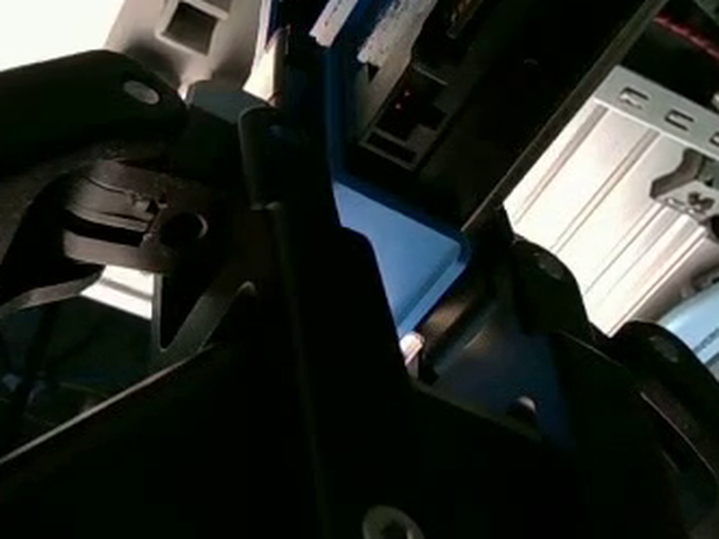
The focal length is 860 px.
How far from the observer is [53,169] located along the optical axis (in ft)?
0.299

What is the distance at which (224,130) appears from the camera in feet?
0.378

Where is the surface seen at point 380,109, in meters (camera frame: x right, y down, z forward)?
(0.003, -0.024, 0.128)

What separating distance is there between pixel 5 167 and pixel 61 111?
12mm

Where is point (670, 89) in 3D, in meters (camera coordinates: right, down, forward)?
(0.116, -0.067, 0.320)

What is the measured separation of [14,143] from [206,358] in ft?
0.099

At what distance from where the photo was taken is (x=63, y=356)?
1.450 m

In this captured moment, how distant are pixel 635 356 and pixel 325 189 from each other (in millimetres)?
52

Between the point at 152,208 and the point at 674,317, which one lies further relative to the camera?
the point at 674,317

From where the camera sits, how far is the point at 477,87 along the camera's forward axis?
0.412ft

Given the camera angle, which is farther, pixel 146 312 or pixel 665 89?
pixel 146 312

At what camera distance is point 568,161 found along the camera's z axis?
0.544 metres

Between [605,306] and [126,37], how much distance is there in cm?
37.8

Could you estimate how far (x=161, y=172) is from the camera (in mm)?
104

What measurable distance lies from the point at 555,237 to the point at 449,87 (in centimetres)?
47.1

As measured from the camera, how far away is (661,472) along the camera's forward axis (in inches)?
3.73

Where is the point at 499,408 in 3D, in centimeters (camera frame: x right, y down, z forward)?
(1.7, 1.7, 11.1)

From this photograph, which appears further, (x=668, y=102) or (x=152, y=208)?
(x=668, y=102)

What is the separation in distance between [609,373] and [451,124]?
1.74 inches

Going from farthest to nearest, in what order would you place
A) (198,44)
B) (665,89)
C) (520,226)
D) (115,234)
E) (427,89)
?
(520,226) → (198,44) → (665,89) → (427,89) → (115,234)

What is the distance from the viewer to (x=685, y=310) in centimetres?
59.0

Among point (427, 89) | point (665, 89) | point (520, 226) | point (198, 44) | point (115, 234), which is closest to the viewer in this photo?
point (115, 234)

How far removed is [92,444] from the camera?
7.1 cm
